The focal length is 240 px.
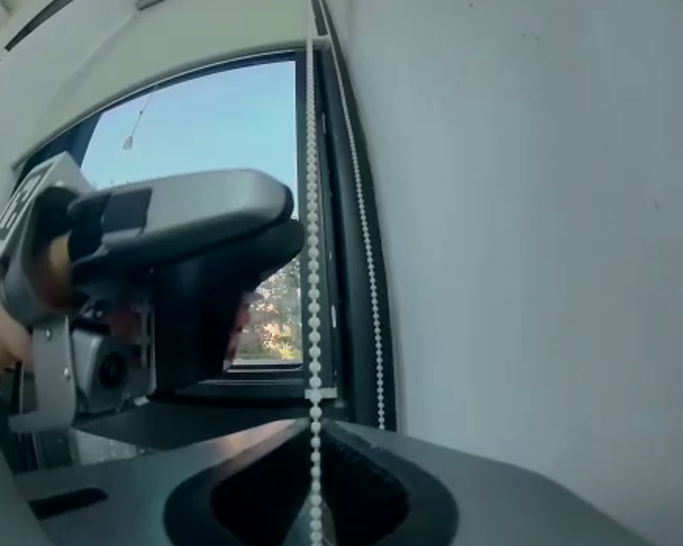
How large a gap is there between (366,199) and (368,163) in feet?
0.16

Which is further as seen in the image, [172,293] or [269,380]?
[269,380]

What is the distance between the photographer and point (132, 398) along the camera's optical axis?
0.292 ft

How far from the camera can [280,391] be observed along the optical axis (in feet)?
0.68

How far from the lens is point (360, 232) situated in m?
0.23

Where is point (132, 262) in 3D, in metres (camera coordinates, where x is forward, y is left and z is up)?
(0.072, 0.080, 0.007)

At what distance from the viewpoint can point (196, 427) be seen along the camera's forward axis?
0.658ft

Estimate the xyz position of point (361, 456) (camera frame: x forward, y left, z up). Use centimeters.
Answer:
(6.4, -0.8, -5.9)

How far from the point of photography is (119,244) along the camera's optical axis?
0.07 m

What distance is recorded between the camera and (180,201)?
0.08 metres

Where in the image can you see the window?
(214, 146)

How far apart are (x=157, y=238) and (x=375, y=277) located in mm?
172

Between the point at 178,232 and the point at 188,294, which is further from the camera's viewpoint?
the point at 188,294

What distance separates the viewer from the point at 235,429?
0.20 metres

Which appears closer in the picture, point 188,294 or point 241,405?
point 188,294

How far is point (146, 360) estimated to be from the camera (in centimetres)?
9.6

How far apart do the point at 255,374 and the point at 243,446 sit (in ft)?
0.60

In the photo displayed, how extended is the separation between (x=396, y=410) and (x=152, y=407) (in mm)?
278
